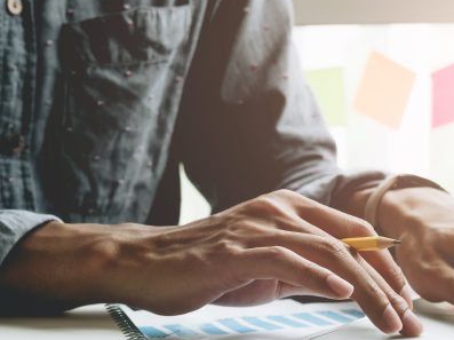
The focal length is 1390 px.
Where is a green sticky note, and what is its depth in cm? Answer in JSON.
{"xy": [329, 94], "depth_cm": 165.3}
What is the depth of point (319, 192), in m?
1.375
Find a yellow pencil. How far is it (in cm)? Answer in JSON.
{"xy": [371, 243], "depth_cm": 109.2}
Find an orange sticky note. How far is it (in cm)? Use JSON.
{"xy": [384, 91], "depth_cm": 161.8}
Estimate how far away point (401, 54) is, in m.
1.610
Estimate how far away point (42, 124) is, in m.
1.417
